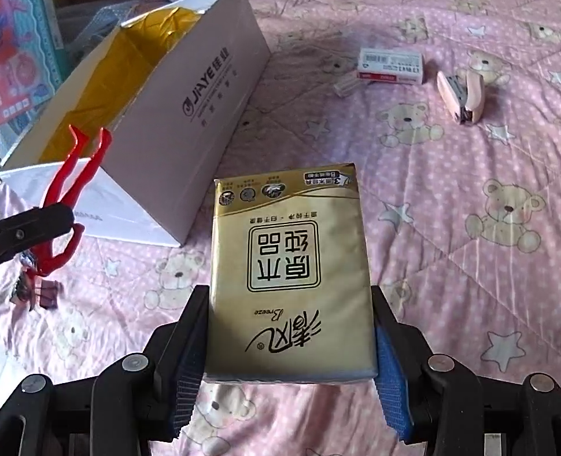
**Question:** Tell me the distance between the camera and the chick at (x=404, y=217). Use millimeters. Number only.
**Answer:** Not in view

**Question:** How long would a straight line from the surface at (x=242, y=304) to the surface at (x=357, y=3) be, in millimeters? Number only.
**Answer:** 541

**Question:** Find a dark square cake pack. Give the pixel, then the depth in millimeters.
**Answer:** Not visible

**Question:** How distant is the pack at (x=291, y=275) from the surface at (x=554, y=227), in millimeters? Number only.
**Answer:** 222

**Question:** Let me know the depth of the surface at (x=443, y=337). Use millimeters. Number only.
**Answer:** 201

